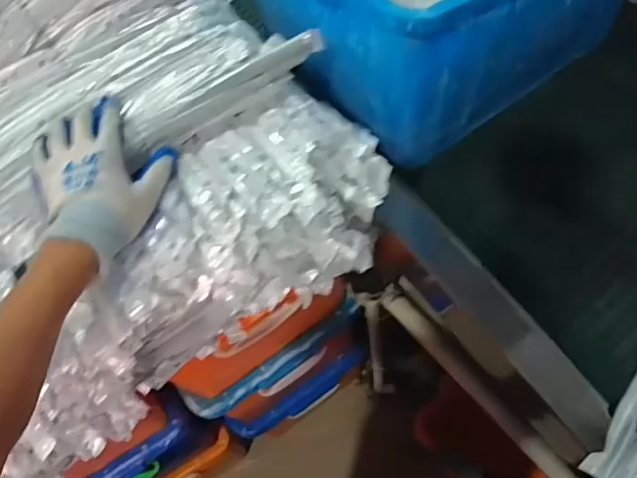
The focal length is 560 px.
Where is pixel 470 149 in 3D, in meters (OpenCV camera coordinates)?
(0.213, -0.124, 0.751)

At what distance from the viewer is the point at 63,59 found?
579 millimetres

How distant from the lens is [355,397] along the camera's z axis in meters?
1.40

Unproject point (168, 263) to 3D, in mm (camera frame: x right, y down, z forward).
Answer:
(-132, 23, 475)

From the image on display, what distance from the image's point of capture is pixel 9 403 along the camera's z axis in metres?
0.33

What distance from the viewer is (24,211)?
48.0cm

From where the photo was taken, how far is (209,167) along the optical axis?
51.4cm

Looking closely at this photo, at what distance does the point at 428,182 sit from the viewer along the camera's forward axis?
2.384ft

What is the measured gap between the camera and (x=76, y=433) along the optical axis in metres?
0.53

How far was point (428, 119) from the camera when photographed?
62.5cm

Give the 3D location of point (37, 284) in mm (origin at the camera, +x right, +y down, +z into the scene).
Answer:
(-211, 38, 380)

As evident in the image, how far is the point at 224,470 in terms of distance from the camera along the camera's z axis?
1.38 metres
